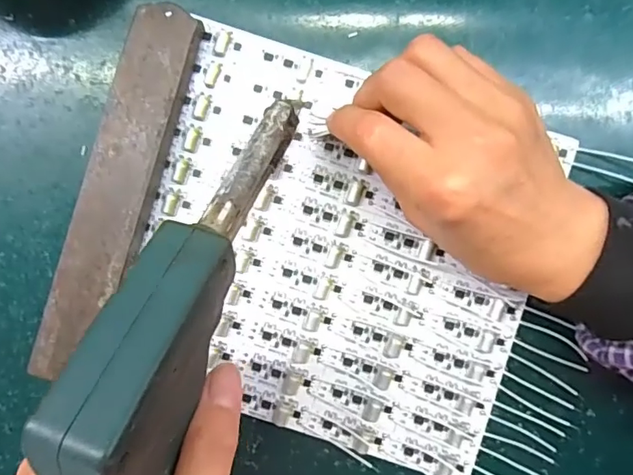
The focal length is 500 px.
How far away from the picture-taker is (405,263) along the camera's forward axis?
0.277m

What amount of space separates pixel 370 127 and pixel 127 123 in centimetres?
12.3

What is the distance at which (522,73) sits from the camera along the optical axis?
0.903 ft

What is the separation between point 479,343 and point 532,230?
3.36 inches

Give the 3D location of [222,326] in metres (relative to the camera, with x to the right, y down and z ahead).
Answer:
(-0.052, 0.049, 0.271)

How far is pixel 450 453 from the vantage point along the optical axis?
0.283m

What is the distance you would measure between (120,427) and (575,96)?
0.900 ft

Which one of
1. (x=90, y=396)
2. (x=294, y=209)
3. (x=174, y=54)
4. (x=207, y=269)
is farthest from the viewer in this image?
(x=294, y=209)

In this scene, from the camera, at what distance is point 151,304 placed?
5.91 inches

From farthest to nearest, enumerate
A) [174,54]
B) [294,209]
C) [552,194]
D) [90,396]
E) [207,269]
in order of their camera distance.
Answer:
[294,209]
[174,54]
[552,194]
[207,269]
[90,396]

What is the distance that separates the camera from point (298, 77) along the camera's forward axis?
0.266m

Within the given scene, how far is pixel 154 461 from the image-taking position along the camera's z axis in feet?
0.530

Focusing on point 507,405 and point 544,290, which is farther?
point 507,405

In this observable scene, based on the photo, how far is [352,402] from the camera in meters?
0.280

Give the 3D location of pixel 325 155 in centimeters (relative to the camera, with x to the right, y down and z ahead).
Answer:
(0.5, -4.5, 27.0)

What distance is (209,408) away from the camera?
187 mm

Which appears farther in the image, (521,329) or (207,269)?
(521,329)

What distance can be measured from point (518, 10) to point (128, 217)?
236 millimetres

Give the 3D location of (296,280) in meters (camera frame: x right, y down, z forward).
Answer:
(-0.011, 0.023, 0.274)

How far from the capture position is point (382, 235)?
27.5cm

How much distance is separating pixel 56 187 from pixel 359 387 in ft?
0.648

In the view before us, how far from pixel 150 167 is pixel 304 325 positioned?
0.117 m

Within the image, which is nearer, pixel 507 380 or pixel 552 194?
pixel 552 194
